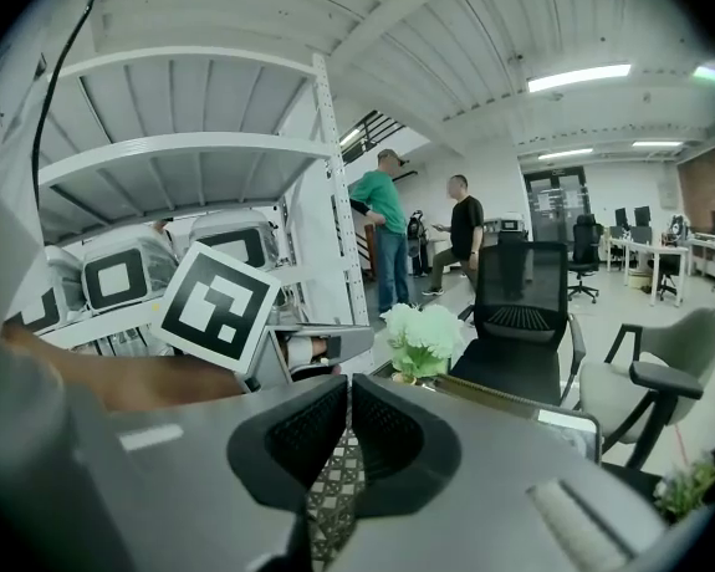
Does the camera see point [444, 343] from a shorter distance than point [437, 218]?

yes

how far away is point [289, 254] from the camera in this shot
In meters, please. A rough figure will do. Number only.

1.10

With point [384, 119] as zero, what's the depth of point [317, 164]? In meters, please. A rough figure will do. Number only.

-2.12

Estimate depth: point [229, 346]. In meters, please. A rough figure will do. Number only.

0.09

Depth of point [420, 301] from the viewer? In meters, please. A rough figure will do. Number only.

2.39

